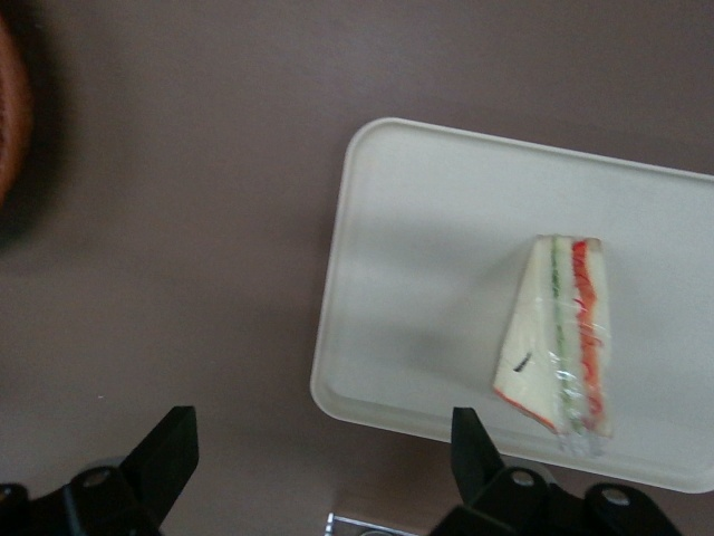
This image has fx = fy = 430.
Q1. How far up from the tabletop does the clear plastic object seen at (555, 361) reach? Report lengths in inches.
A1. roughly 3.7 inches

